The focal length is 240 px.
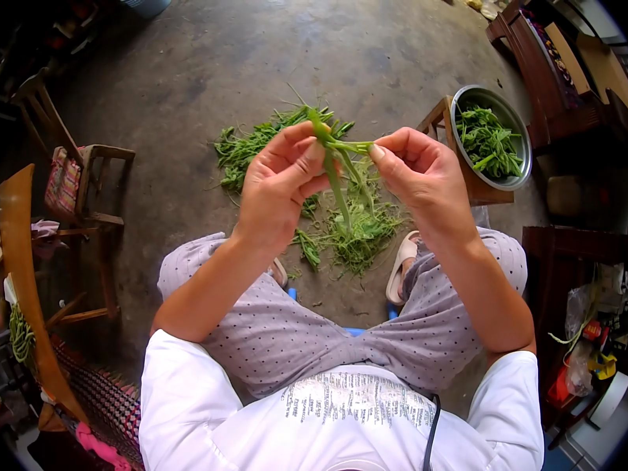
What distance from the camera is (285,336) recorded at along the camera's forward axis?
42.1 centimetres

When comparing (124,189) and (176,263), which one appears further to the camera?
(124,189)

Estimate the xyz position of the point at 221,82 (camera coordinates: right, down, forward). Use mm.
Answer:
(-365, -609, 769)

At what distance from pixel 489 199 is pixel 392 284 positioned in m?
0.399

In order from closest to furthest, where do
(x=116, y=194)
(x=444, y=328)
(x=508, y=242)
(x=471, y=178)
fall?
(x=508, y=242), (x=444, y=328), (x=471, y=178), (x=116, y=194)

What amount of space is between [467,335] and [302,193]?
1.044 feet

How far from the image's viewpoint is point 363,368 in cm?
37.9

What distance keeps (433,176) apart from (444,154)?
26mm

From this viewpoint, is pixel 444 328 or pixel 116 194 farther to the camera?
pixel 116 194

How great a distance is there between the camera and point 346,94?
74.5cm

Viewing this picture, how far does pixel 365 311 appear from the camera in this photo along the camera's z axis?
0.802m

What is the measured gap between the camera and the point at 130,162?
78.2 centimetres

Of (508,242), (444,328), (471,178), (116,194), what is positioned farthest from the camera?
(116,194)

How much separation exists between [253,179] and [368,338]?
37.2 cm

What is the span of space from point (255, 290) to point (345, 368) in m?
0.221

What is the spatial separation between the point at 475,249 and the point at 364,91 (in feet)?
2.561

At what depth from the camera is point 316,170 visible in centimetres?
19.9

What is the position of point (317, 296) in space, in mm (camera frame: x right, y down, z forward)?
(14, 207, 809)

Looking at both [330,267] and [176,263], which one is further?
[330,267]

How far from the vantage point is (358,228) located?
0.746 m

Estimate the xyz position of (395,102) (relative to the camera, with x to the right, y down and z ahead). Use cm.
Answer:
(29.8, -48.4, 75.0)

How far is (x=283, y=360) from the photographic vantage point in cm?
40.0

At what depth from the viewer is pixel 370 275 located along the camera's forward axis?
2.596 ft
